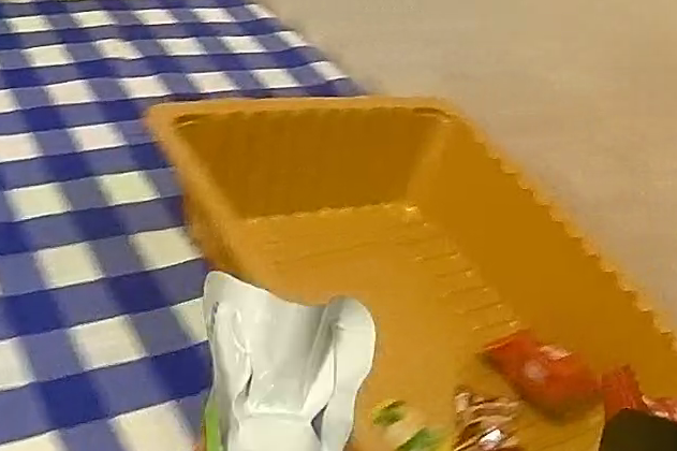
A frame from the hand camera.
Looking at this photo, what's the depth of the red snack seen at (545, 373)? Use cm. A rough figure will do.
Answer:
39
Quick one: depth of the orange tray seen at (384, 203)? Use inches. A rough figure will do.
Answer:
20
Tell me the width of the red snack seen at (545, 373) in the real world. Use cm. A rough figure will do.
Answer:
3
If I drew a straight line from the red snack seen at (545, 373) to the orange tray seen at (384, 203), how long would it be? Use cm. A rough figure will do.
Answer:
17
